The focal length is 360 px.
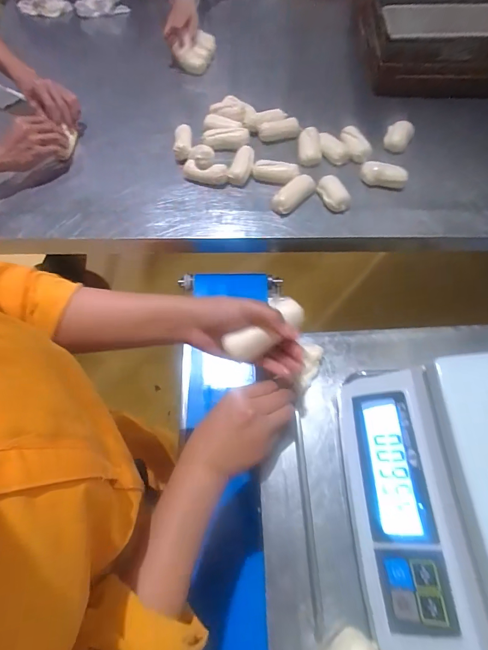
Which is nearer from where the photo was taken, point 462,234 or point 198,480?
point 198,480

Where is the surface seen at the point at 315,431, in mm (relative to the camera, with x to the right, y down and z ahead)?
(81, 121, 404)

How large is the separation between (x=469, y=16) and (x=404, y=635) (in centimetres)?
110.0

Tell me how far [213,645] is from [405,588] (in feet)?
1.025

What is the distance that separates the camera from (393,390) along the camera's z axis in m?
0.367

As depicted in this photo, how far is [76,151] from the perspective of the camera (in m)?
0.848

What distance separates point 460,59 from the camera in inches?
30.07

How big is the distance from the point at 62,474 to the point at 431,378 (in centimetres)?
33.0

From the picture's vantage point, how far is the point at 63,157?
0.788 metres

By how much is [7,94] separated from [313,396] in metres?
1.105

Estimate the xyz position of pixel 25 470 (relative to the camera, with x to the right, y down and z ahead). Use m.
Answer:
(-0.118, 0.079, 0.192)

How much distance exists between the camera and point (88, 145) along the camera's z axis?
86.8 cm

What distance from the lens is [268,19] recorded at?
1122 mm

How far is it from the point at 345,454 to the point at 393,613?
0.439 feet

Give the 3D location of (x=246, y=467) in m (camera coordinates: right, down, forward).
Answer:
(0.003, 0.148, 0.371)

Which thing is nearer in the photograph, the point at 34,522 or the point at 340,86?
the point at 34,522

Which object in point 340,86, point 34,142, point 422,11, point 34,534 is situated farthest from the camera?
point 340,86

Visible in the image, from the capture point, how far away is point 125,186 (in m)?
0.770

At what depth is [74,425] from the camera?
244 millimetres

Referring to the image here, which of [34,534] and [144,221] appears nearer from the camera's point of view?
[34,534]

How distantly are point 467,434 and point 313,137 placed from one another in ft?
1.972

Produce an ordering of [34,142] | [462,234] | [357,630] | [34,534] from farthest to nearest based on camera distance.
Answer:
[34,142], [462,234], [357,630], [34,534]

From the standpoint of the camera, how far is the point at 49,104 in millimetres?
772
